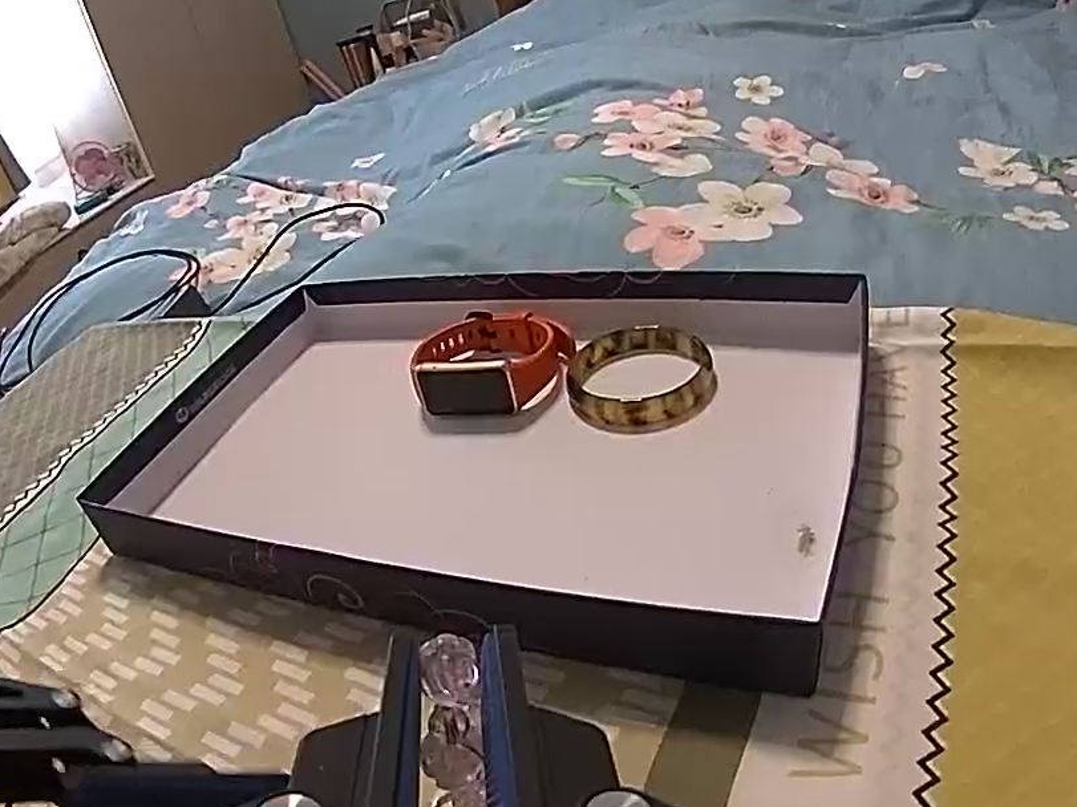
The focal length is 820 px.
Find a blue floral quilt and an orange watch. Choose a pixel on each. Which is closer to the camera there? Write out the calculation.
Blue floral quilt: at (901, 101), depth ≈ 79.3 cm
Orange watch: at (480, 382), depth ≈ 33.7 cm
Depths: 33.7 < 79.3
Answer: orange watch
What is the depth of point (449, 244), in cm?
65.1
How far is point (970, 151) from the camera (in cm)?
67.1
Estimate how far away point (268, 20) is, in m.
2.694
